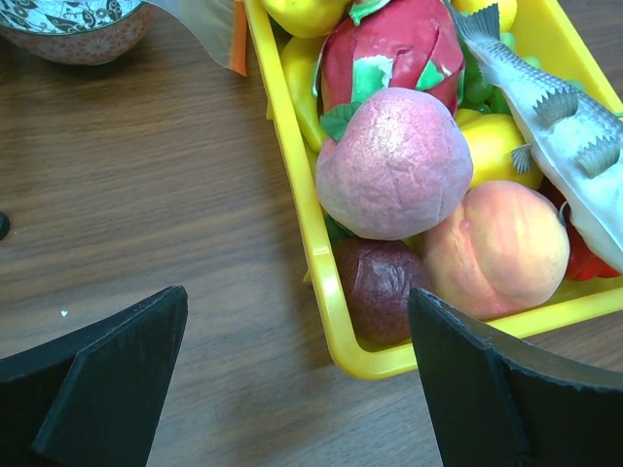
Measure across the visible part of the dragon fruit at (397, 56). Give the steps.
Actual size ≈ 8.9 cm
Edges: (319, 54), (463, 58)
Size in the image = √((463 - 319)² + (58 - 54)²) = 144 px
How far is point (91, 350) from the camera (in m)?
0.09
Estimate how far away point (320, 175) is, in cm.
18.3
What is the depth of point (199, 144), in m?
0.27
